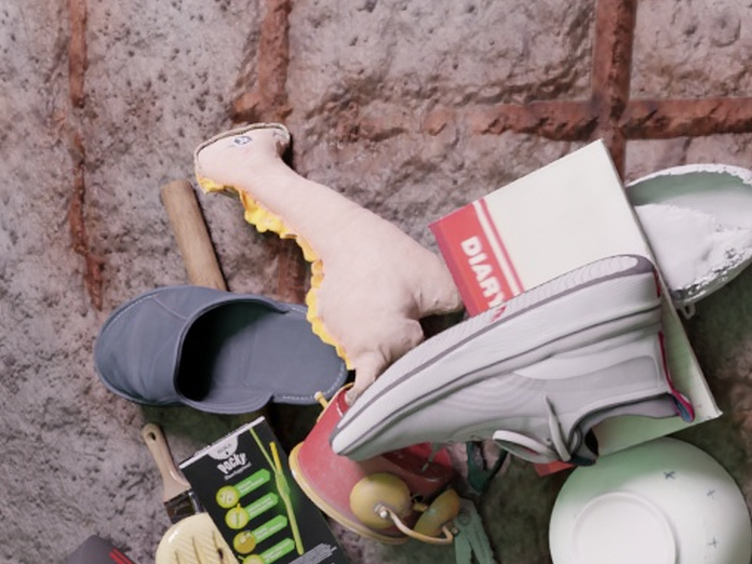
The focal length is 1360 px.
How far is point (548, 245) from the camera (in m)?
0.97
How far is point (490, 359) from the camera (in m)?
0.91
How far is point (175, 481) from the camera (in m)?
1.25
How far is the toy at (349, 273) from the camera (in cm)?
109.1
